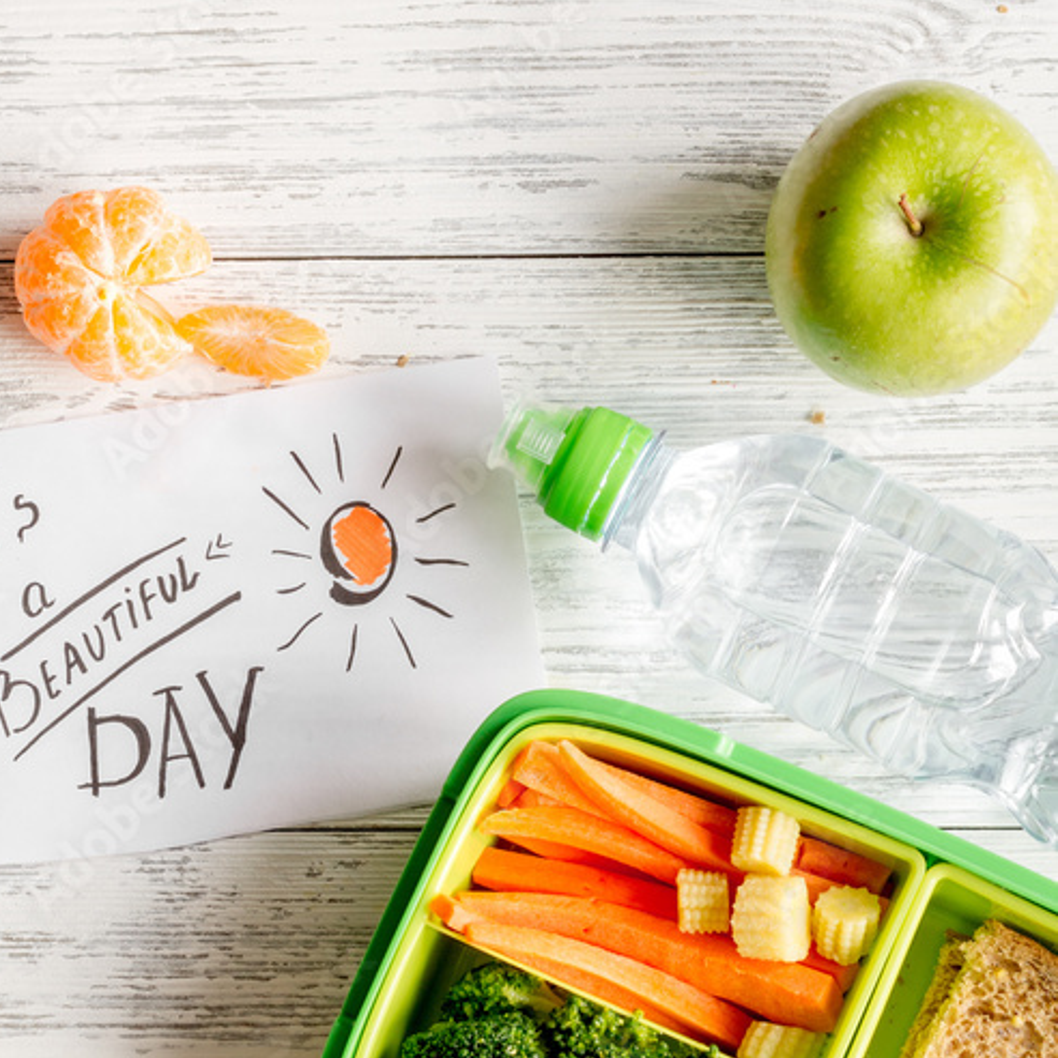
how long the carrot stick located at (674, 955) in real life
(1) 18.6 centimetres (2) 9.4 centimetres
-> 2
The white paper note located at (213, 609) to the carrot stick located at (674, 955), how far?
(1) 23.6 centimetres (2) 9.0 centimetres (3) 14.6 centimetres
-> 3
